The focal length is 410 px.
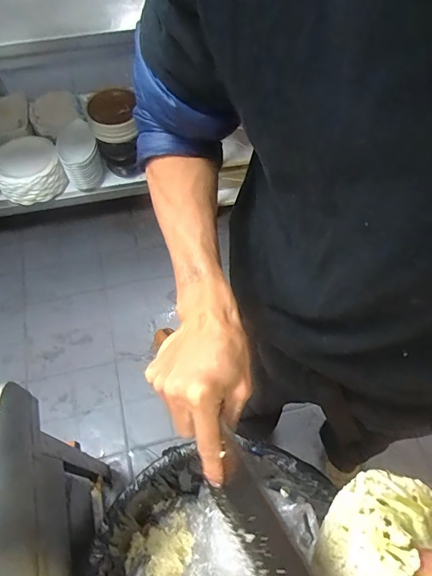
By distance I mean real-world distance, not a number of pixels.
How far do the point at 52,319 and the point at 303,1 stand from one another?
147.6 centimetres

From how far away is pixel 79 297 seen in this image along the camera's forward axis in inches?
61.32

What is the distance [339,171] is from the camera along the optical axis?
247 mm

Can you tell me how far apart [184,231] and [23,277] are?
4.563 feet

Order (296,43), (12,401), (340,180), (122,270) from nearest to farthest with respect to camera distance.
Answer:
(296,43)
(340,180)
(12,401)
(122,270)

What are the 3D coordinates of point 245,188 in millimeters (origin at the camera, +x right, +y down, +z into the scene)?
(34, -119, 494)

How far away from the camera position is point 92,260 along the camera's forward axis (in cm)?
163.9

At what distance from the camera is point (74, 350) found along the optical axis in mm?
1453

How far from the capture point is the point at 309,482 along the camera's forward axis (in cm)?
78.0

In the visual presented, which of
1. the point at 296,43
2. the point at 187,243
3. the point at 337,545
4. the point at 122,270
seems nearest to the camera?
the point at 296,43

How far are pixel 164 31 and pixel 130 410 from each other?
1223 mm

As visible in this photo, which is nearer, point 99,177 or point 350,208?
point 350,208

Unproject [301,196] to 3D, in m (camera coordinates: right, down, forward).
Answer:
(0.062, -0.066, 0.301)

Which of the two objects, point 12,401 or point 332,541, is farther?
point 12,401

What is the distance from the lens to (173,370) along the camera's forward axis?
32.1 centimetres

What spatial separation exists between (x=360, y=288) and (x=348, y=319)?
48 millimetres

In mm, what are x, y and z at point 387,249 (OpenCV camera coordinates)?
(105, -24, 257)

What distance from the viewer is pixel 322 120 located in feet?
0.760

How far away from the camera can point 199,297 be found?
1.176ft

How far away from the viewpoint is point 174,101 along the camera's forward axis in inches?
13.80

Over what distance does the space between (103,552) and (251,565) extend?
0.541m

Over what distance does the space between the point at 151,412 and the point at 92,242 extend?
75.0cm

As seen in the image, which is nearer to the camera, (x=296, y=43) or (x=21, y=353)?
(x=296, y=43)
